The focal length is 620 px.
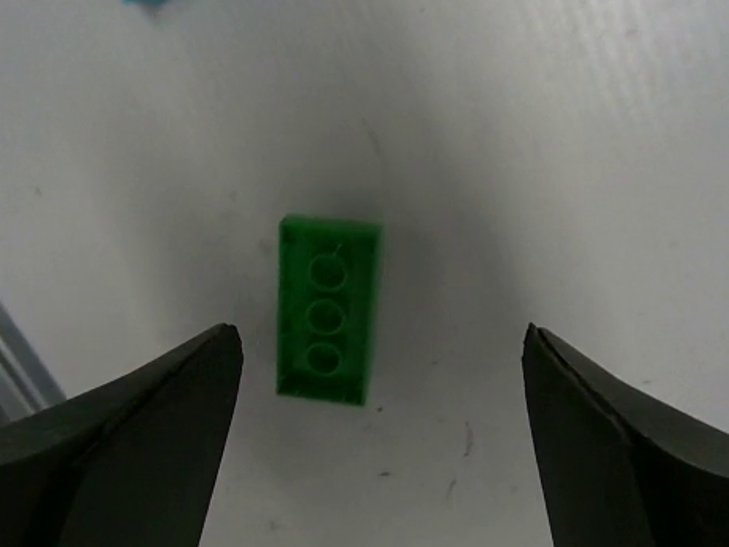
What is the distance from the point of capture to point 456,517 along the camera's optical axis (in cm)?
24.5

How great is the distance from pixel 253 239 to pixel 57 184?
70 millimetres

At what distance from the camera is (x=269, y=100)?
0.20 metres

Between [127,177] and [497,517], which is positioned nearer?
[127,177]

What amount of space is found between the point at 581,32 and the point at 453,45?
0.121 feet

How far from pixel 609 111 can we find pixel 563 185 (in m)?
0.03

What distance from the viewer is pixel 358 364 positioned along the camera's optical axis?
0.703 ft

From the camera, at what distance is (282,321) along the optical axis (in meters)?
0.21

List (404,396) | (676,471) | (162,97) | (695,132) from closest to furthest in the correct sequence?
(676,471) < (695,132) < (162,97) < (404,396)

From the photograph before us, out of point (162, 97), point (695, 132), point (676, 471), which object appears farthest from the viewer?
point (162, 97)

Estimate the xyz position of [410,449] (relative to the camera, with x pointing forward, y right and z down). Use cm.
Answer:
(23.7, 1.8, 6.7)

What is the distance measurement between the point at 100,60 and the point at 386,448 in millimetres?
167

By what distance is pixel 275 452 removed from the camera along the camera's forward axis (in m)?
0.25

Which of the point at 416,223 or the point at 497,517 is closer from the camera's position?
the point at 416,223

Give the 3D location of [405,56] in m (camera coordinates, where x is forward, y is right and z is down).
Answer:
(0.184, 0.012, -0.065)

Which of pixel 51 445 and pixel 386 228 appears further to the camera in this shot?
pixel 386 228

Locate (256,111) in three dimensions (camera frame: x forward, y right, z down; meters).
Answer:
(0.198, -0.034, -0.051)

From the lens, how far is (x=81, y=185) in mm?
217

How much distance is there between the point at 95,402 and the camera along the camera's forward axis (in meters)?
0.10

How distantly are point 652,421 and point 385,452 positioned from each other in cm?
16.3

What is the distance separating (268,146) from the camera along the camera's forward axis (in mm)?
201

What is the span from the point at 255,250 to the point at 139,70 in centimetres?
6.7

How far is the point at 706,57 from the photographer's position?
0.558ft
